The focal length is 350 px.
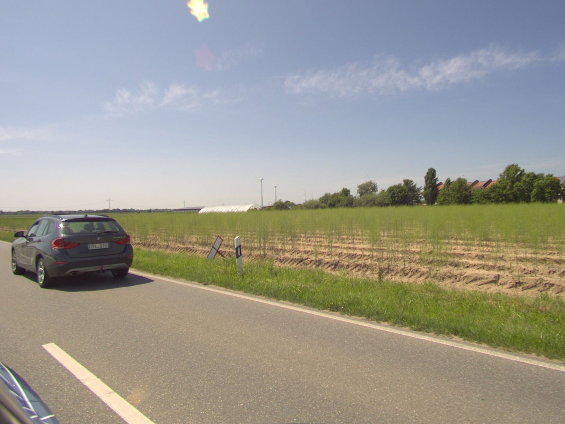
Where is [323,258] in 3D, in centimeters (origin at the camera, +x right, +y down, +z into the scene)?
(156, 171, 1329)

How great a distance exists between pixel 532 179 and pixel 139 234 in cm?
8592

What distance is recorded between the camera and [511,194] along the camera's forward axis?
243 feet

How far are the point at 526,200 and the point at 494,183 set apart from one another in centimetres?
729

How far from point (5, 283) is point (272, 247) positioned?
9.34 m

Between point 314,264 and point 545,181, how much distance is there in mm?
78846

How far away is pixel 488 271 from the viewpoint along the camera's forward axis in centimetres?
770

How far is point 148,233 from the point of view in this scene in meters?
6.83

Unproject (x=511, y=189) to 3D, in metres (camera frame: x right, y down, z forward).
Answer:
(50.40, -4.87, 75.22)

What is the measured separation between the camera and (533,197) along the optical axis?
7122cm

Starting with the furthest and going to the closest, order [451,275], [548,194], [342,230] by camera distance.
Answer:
1. [548,194]
2. [342,230]
3. [451,275]

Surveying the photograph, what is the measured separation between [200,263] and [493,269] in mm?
8220

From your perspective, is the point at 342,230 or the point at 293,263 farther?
the point at 342,230

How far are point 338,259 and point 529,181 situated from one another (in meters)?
77.8

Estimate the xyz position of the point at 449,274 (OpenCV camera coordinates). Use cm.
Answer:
(398, 143, 824)

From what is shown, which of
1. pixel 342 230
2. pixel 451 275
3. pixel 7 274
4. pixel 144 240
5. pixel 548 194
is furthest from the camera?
pixel 548 194

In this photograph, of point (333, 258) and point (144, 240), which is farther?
point (333, 258)

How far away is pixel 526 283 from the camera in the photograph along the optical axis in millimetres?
7085

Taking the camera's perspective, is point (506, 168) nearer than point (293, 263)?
No

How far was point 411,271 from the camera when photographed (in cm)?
885

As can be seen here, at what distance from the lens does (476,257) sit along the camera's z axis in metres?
11.3

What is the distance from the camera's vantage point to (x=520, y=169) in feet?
247

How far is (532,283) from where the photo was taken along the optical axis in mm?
6996
